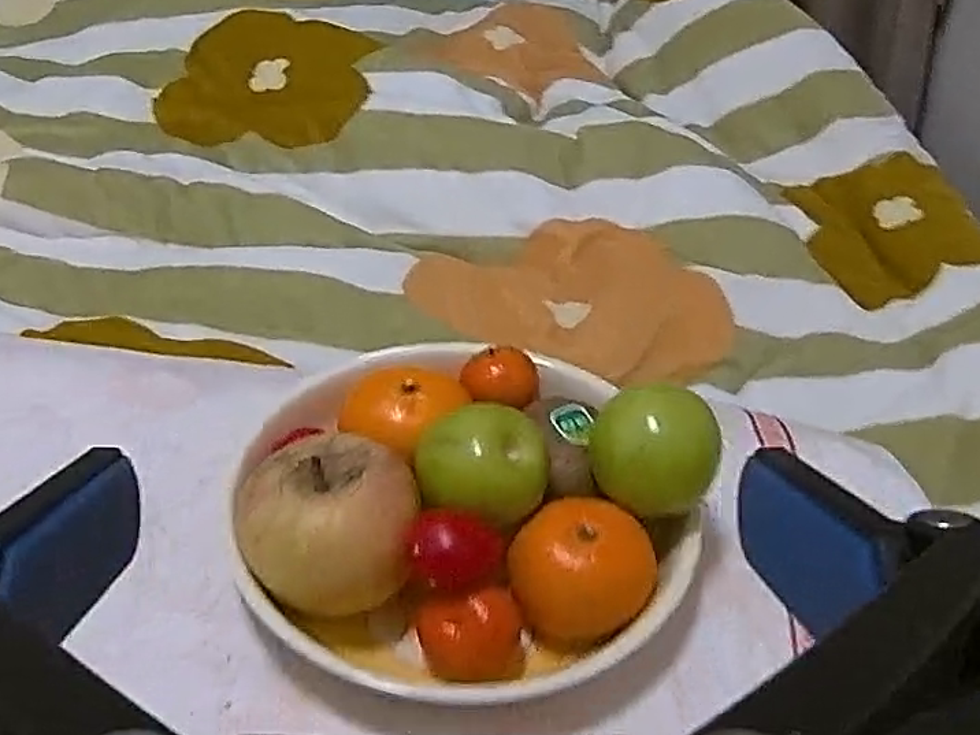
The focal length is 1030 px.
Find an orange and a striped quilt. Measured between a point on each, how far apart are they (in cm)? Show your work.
Orange: at (579, 560), depth ≈ 37.0 cm
Striped quilt: at (656, 184), depth ≈ 98.2 cm
Gap in the image plane ≈ 23.2 cm
Depth gap = 98.2 - 37.0 = 61.2 cm
Straight-line distance = √(gap in the image plane² + depth gap²) = √(23.2² + 61.2²) = 65.4 cm
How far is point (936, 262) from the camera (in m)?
0.874
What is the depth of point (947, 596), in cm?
7.5
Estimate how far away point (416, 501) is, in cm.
38.4
